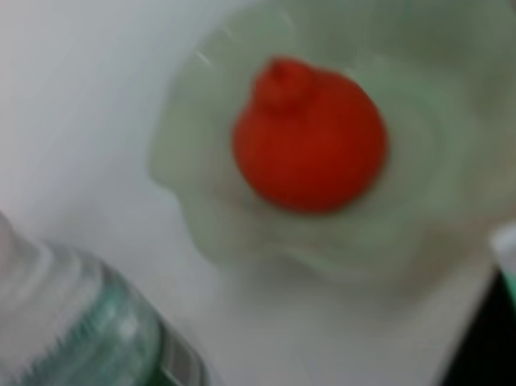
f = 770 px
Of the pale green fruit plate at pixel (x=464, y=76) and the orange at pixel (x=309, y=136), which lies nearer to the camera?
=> the orange
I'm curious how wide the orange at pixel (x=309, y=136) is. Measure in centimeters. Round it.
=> about 8 cm
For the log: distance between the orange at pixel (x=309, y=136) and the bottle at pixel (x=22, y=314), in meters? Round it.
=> about 0.17 m
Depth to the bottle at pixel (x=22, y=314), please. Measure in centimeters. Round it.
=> about 26 cm
